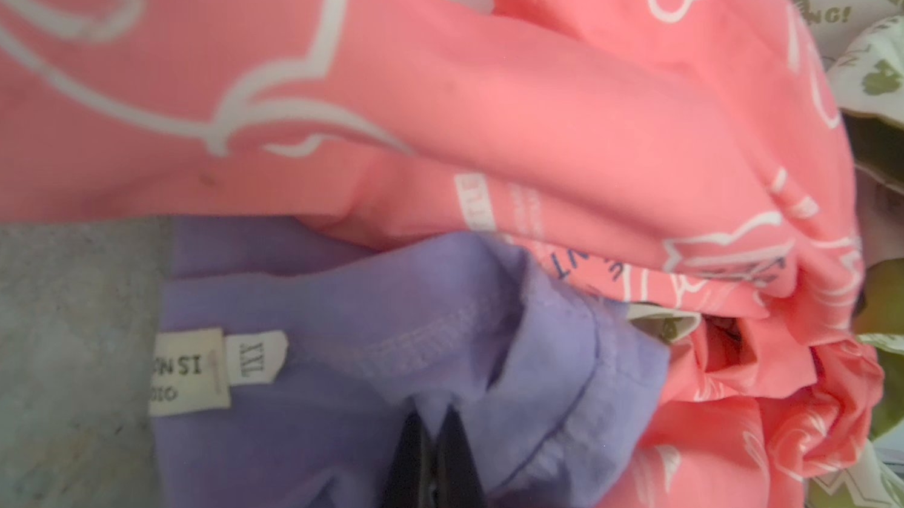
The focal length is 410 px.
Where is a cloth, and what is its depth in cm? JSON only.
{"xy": [543, 352], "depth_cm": 8.1}
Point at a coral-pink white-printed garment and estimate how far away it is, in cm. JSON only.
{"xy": [159, 26], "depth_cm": 4.1}
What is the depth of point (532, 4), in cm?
11.0
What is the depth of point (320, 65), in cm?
4.4
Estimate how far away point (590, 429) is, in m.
0.084
